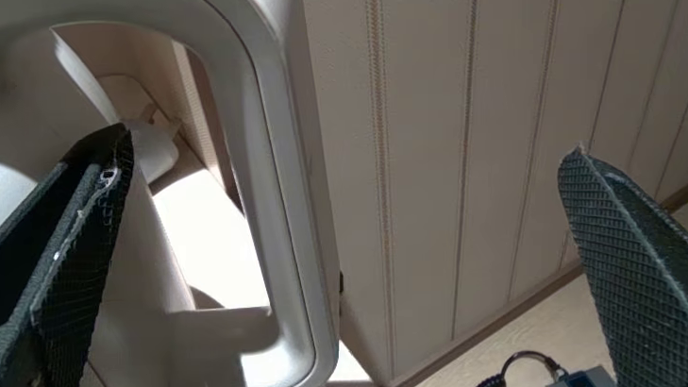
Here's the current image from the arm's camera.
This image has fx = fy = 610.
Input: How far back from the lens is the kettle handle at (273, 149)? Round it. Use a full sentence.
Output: From the lens, the kettle handle at (273, 149) is about 12 centimetres away.
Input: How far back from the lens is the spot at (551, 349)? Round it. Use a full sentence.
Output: From the lens, the spot at (551, 349) is about 109 centimetres away.
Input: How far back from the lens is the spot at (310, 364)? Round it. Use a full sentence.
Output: From the lens, the spot at (310, 364) is about 16 centimetres away.
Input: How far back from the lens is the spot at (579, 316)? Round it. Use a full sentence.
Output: From the lens, the spot at (579, 316) is about 113 centimetres away.
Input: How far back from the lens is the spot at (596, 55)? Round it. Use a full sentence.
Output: From the lens, the spot at (596, 55) is about 77 centimetres away.
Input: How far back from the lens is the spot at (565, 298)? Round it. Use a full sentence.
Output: From the lens, the spot at (565, 298) is about 116 centimetres away.
